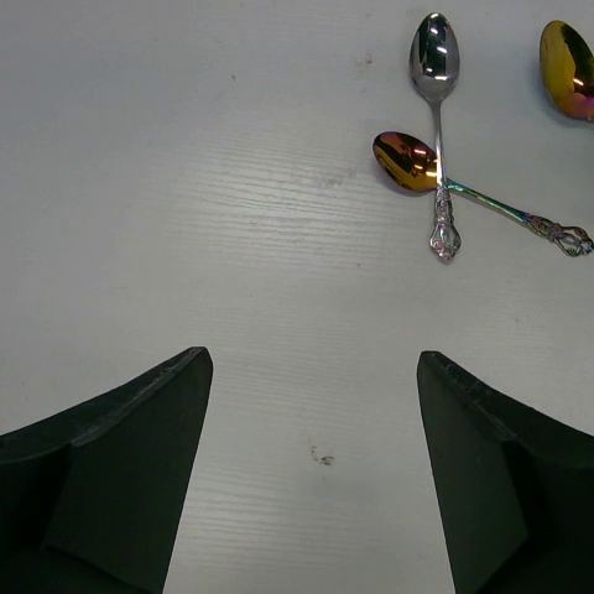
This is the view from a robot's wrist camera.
[request] Fingertips: closer than 600 mm to the iridescent spoon located at [568, 67]?
[reply] yep
[request] Q: lateral offset of the silver spoon located at [433, 62] from the end effector's fingertips. (Unit: millimeters) Roughly is fine.
[reply] right by 71 mm
[request] Question for the scene: gripper goes 100 mm ahead in its facing direction — is the silver spoon located at [433, 62] still beyond it?
[reply] yep
